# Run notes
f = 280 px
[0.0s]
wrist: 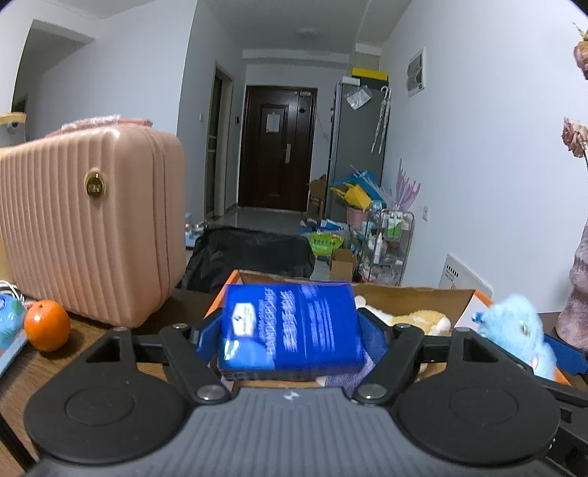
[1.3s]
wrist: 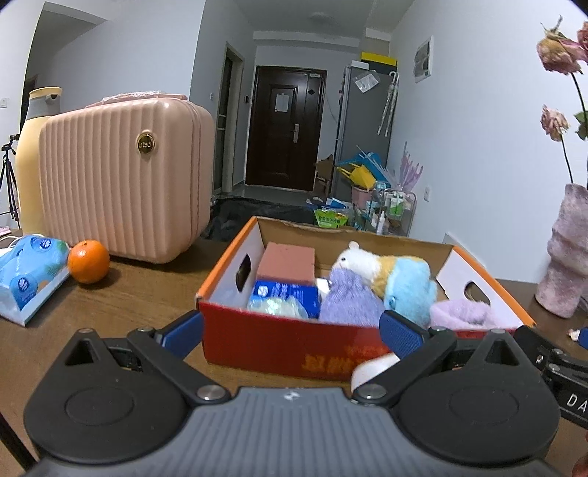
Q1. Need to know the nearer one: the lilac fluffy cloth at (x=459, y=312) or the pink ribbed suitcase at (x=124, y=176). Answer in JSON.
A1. {"estimate": "lilac fluffy cloth"}

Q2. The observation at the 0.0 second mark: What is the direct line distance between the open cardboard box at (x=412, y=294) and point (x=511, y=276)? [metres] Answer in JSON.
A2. {"estimate_m": 0.752}

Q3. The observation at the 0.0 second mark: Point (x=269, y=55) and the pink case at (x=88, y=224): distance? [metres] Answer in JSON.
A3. {"estimate_m": 4.487}

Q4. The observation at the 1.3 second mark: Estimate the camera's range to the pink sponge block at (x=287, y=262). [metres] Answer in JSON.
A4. {"estimate_m": 0.359}

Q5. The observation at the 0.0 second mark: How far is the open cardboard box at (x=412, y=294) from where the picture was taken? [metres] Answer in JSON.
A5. {"estimate_m": 0.322}

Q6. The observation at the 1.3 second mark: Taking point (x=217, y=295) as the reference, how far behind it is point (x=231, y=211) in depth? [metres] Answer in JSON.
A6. {"estimate_m": 0.969}

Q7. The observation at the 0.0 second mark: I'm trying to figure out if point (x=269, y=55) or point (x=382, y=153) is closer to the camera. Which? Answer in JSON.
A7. {"estimate": "point (x=382, y=153)"}

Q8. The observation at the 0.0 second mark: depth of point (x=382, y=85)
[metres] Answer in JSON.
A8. {"estimate_m": 2.430}

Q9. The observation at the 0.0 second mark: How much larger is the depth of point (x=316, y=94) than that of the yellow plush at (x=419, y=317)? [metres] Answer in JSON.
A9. {"estimate_m": 3.728}

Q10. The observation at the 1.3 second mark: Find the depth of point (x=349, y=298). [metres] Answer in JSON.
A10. {"estimate_m": 0.301}

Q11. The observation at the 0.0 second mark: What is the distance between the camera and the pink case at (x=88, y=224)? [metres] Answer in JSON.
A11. {"estimate_m": 0.226}

